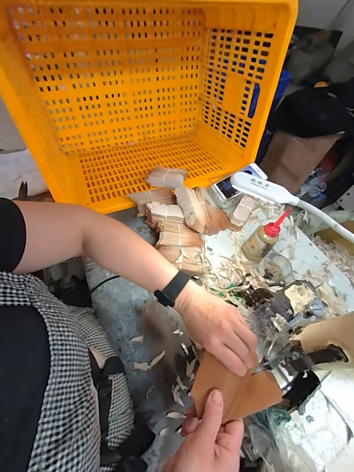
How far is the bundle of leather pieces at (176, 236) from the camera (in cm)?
55.1
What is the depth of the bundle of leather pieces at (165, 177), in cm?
64.3
